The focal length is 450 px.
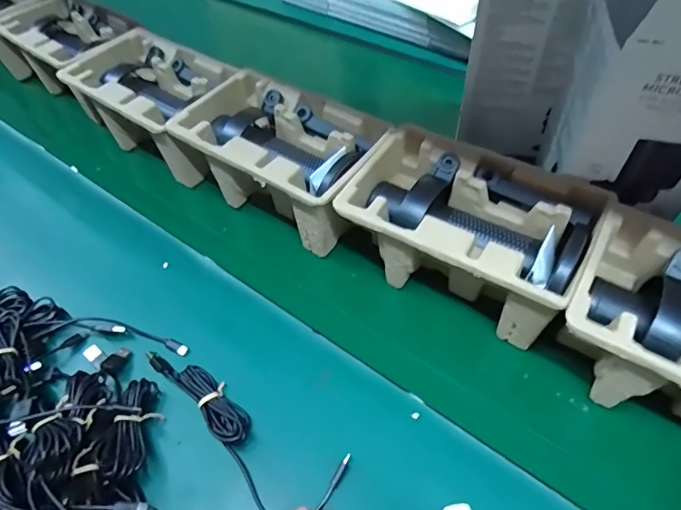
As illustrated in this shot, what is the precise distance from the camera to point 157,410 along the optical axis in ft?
1.354

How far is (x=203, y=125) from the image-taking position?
0.503 meters

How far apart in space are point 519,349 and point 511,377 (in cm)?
2.9

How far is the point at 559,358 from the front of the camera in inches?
16.90

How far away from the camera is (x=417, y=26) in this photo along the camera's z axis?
0.792m

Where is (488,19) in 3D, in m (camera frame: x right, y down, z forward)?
(0.158, -0.252, 0.484)

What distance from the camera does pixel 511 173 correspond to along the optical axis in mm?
456

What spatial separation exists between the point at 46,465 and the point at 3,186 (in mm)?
514

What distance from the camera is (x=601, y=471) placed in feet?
1.310

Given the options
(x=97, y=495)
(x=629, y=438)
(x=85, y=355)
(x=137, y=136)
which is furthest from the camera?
(x=137, y=136)

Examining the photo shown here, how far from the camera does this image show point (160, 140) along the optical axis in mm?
572

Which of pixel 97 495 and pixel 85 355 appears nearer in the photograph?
pixel 97 495

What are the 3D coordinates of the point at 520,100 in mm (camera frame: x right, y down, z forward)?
(218, -188, 550)

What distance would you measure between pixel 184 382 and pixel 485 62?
0.469 m

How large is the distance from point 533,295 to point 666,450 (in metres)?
0.186

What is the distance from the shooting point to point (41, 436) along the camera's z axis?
13.58 inches

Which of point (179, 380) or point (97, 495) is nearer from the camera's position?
point (97, 495)

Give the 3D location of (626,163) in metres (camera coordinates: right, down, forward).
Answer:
(0.259, -0.084, 0.411)

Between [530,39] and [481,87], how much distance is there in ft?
0.250

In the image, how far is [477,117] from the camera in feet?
1.938

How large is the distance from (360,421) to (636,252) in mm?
287

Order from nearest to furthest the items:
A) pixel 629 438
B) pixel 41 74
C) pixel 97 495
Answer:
pixel 97 495 < pixel 629 438 < pixel 41 74

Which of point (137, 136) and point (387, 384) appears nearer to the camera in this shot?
point (387, 384)
